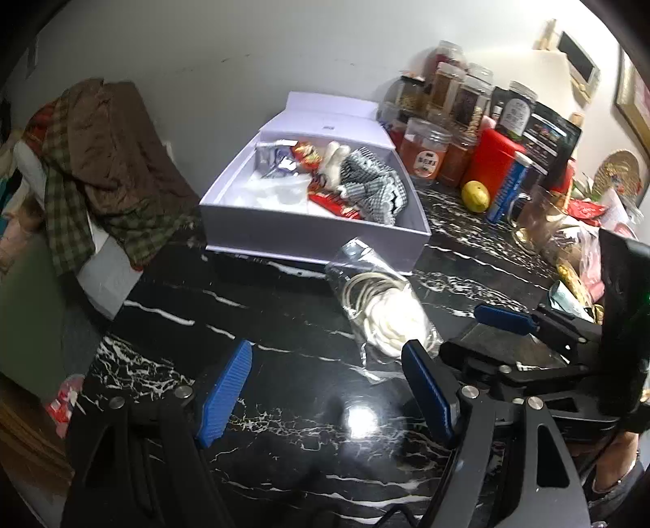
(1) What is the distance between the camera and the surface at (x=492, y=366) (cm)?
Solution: Roughly 11.6 centimetres.
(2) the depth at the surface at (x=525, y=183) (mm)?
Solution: I'd estimate 366 millimetres.
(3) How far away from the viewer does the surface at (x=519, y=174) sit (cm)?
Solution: That's 29.1 centimetres.
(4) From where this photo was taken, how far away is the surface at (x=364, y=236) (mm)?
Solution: 226 millimetres.
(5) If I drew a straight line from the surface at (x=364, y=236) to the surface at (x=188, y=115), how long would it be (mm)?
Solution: It's about 744 millimetres.
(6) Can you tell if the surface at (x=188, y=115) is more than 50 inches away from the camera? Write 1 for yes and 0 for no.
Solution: 0
